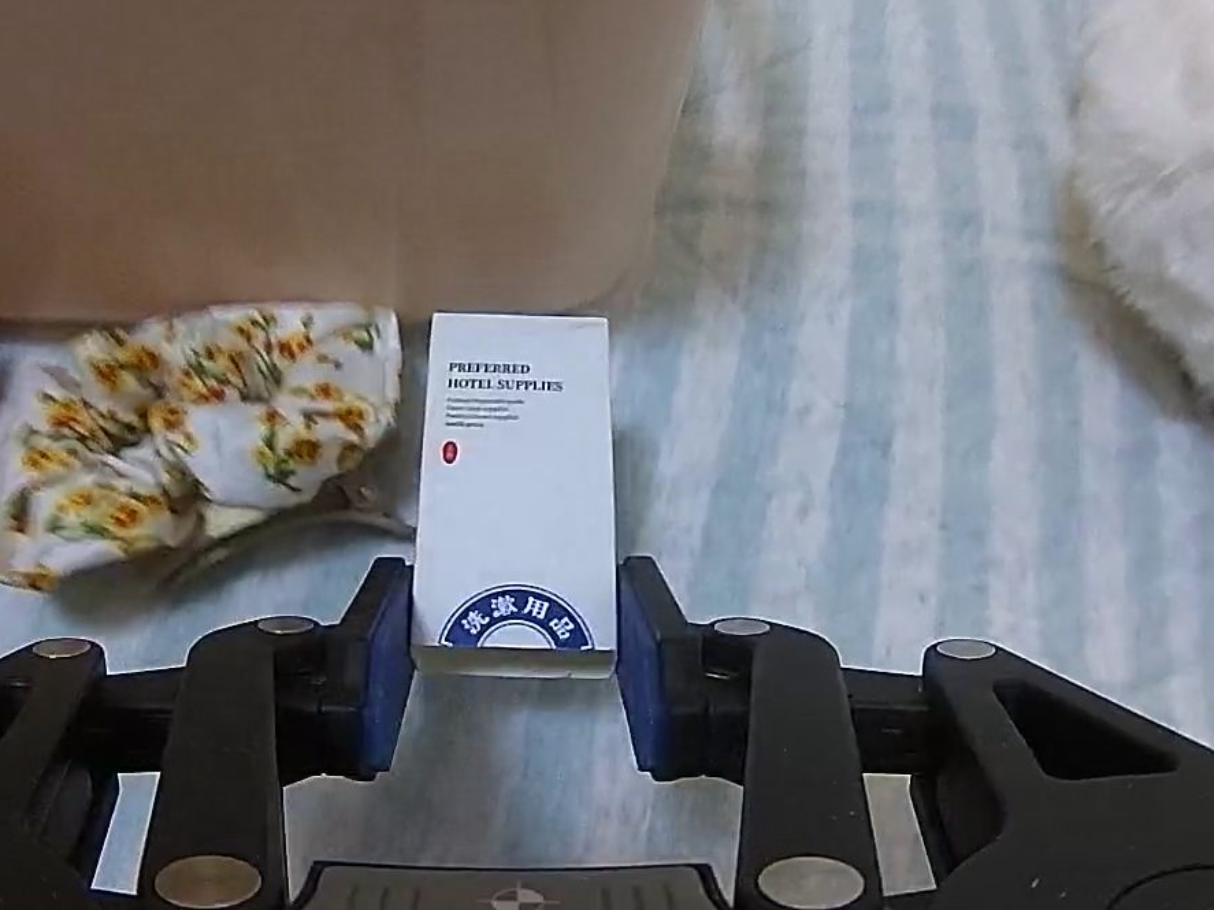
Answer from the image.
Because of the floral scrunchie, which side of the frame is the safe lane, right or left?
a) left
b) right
b) right
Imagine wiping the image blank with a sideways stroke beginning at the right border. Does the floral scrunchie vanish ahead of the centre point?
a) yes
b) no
b) no
